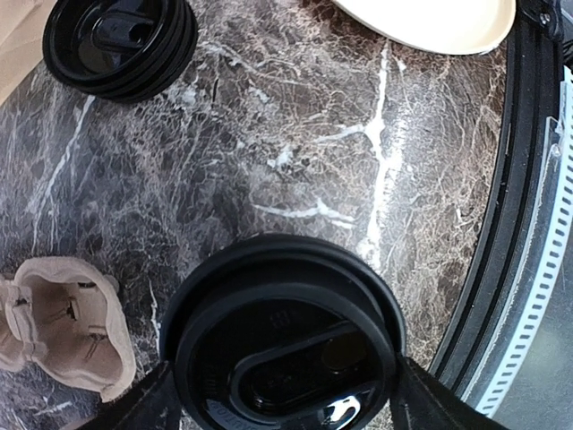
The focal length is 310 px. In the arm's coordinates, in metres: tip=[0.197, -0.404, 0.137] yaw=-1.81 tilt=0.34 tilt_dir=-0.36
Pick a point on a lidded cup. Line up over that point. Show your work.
Lidded cup: at (277, 305)
Where the gripper would land: (286, 378)
Offset right in the picture ~ -0.002 m
Offset up in the picture ~ 0.029 m
Picture right, in the arm's axes = (cos(yaw), sin(yaw)) = (cos(-1.81), sin(-1.81)) = (-0.237, -0.972)
Picture up, in the arm's axes = (-sin(yaw), cos(yaw)) = (0.972, -0.237)
Move = offset right * picture right + offset up * picture up = -0.002 * (-0.237, -0.972) + 0.029 * (0.972, -0.237) = (0.029, -0.005) m
New position = tip + move = (0.197, -0.404) + (0.029, -0.005) = (0.226, -0.409) m
Length of the move = sqrt(0.029**2 + (-0.005)**2) = 0.029 m
Lined up already (within 0.02 m)? 0.029 >= 0.02, so no
